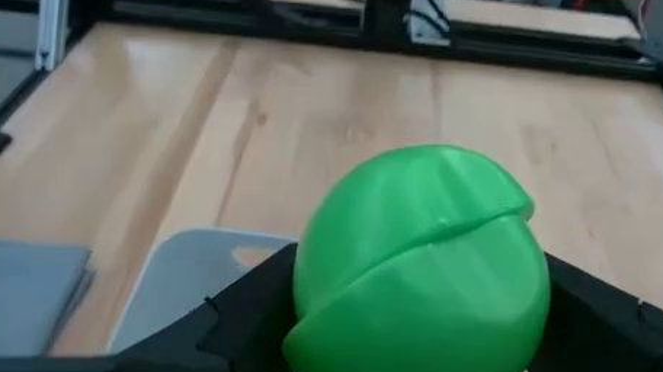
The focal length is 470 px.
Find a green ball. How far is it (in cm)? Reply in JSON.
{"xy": [420, 272], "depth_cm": 7.2}
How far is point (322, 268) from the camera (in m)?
0.078
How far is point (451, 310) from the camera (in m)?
0.071
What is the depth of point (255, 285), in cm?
8.1
